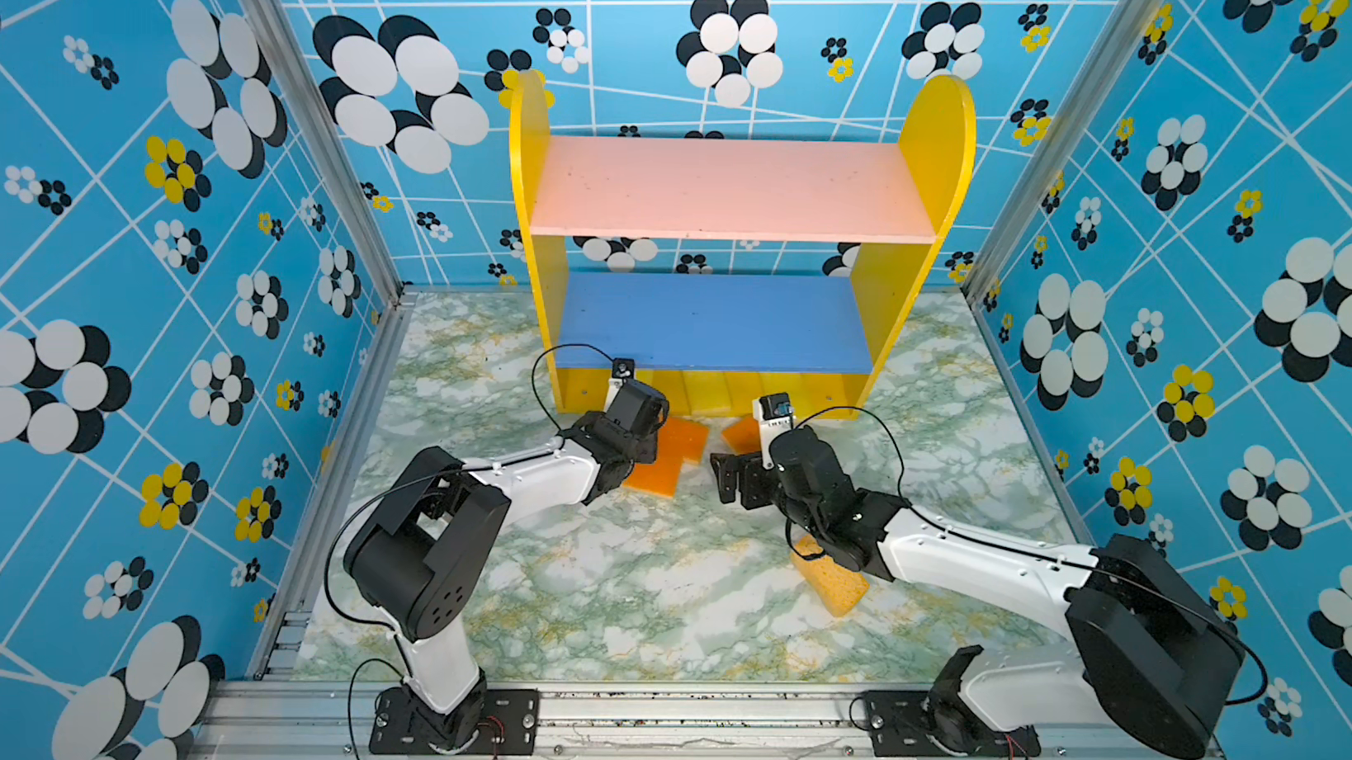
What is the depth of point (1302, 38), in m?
0.642
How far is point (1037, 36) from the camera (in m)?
0.882
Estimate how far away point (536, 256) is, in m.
0.769
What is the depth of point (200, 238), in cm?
75.1
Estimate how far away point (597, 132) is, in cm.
101.3
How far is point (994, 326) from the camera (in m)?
1.209
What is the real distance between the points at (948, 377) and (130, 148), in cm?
121.0
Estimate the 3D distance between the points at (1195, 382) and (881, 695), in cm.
56.3
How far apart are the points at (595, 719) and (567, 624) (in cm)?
11.9
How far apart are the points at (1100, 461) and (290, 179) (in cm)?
132.1
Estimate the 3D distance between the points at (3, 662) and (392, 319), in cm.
77.6
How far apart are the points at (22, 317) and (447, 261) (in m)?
0.713
